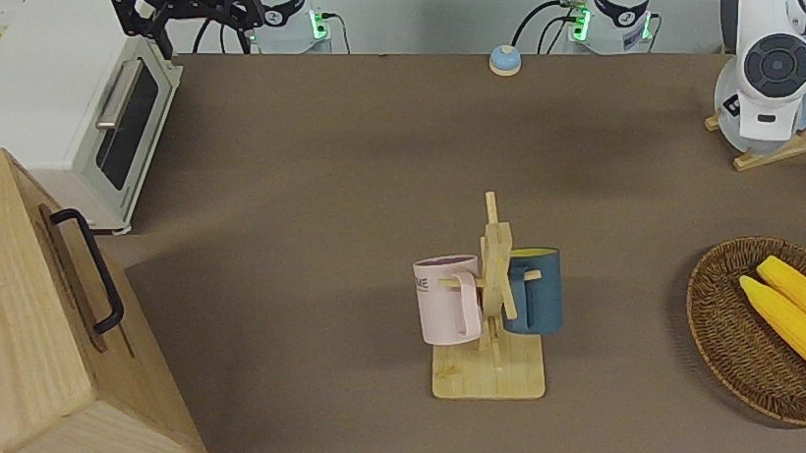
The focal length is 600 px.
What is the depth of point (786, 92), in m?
0.679
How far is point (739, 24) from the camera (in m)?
0.717
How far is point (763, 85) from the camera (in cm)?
68.3
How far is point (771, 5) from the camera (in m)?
0.687
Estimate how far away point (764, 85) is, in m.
0.683
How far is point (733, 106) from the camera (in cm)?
91.4
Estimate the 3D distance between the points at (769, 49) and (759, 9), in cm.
5.5
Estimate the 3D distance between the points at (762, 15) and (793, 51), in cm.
5.8
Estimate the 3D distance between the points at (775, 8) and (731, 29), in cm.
5.5
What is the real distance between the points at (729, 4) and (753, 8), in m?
0.033
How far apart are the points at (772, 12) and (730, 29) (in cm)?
5.4
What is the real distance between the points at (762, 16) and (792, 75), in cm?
7.7
